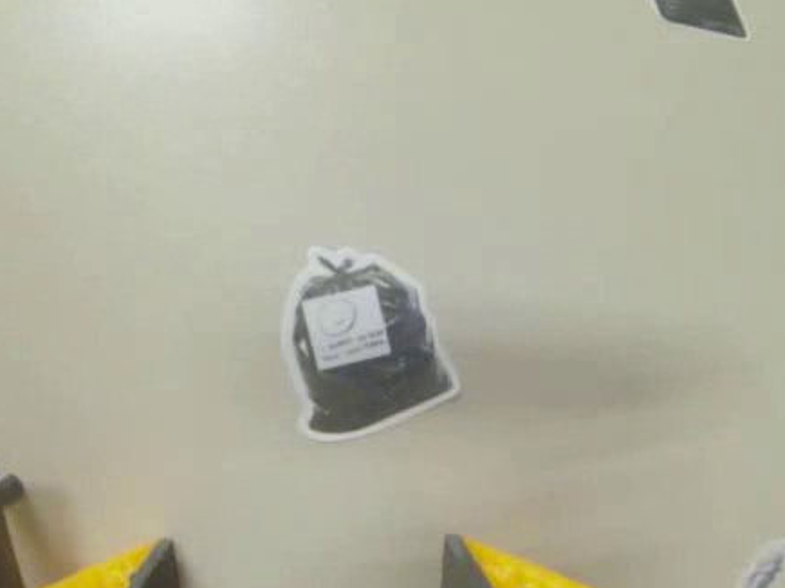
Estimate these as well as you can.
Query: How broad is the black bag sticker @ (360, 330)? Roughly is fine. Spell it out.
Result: Four centimetres.
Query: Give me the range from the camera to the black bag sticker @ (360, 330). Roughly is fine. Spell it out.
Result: Fourteen centimetres.
